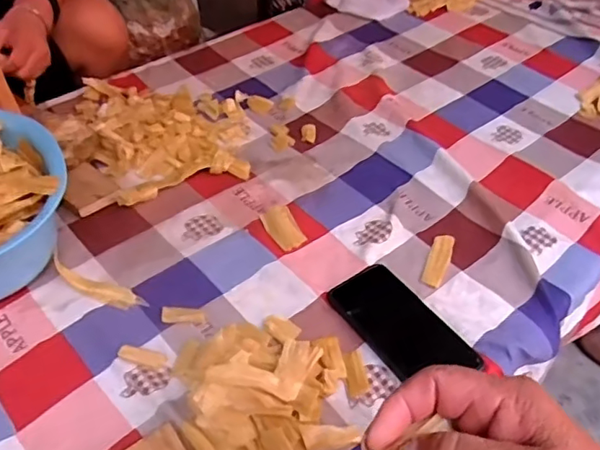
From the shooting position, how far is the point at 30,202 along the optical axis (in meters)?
0.577

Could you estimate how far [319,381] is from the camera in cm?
51.6

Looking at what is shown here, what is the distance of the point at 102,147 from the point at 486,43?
26.06 inches

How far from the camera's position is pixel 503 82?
0.874m

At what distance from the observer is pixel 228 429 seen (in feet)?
1.596

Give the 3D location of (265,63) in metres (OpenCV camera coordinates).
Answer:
(-0.058, -0.277, 0.948)

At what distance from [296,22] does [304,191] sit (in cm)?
47.9

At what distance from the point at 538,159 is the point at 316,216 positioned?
31.6cm

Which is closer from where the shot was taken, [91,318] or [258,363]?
[258,363]

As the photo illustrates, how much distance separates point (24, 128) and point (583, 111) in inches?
29.83

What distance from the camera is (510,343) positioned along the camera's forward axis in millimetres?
540

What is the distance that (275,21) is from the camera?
105.5 centimetres

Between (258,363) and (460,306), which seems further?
(460,306)

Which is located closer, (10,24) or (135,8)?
(10,24)

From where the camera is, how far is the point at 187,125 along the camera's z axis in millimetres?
810

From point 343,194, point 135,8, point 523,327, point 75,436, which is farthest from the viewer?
point 135,8

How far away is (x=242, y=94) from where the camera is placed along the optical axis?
86.1cm

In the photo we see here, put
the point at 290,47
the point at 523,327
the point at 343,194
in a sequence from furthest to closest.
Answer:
1. the point at 290,47
2. the point at 343,194
3. the point at 523,327

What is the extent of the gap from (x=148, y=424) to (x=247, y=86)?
0.558 meters

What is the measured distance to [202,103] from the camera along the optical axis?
0.849 meters

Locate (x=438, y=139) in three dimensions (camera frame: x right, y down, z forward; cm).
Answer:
(19.6, -12.1, 76.7)

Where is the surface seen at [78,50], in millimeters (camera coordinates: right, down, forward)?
(-381, -301, 974)

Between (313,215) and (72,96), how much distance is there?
1.510 ft
